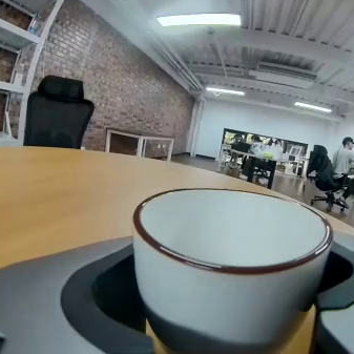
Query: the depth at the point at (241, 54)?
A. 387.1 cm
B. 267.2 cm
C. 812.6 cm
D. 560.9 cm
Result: B
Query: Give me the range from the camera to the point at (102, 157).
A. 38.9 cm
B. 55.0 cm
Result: B
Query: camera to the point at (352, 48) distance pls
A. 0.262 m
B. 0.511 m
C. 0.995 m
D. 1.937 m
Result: C
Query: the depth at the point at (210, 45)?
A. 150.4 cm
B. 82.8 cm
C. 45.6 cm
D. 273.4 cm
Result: D
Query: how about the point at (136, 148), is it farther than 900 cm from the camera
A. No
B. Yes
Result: A
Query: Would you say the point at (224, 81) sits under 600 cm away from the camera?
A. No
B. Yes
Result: B
